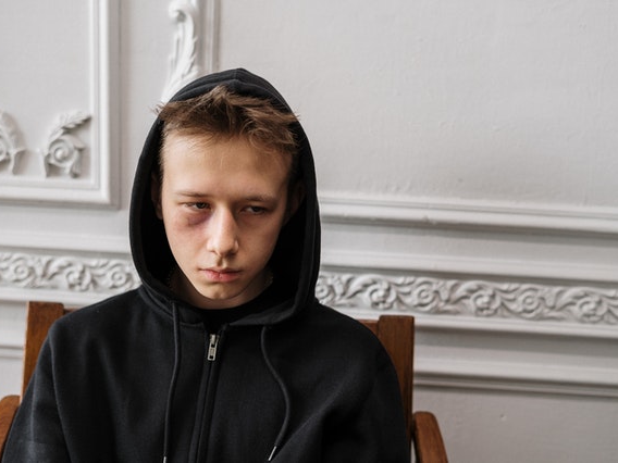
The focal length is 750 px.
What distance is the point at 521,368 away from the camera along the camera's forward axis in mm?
1538

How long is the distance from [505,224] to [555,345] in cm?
29

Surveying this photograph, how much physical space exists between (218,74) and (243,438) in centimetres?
57

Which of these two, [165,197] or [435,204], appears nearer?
[165,197]

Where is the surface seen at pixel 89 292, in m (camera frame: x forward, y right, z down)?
(1.53, -0.45, 0.13)

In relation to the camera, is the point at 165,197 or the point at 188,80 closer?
the point at 165,197

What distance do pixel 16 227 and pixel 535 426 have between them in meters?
1.15

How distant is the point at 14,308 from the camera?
1551 millimetres

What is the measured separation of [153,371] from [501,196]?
29.3 inches

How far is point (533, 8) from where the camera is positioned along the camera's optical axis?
1.40m

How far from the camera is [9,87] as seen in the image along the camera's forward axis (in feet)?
4.78

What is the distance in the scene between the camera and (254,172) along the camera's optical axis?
3.44ft

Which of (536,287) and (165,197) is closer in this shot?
(165,197)

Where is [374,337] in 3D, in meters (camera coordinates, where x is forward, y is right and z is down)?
(1.28, 0.11, 0.18)

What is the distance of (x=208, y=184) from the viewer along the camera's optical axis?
1.04 meters

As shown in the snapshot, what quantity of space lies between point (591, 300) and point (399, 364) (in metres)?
0.44

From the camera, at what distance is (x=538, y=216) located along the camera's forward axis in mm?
1465

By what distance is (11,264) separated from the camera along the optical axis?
152cm

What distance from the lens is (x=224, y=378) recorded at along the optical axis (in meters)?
1.19

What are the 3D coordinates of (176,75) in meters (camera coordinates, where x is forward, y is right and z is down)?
(1.42, -0.25, -0.30)

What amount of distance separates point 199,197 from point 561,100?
2.53ft
